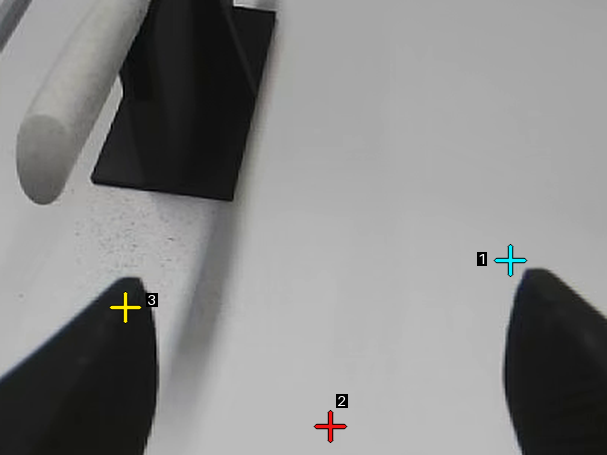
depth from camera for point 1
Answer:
~15.9 in
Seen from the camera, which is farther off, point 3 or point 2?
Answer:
point 2
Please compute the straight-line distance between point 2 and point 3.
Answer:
~10.3 in
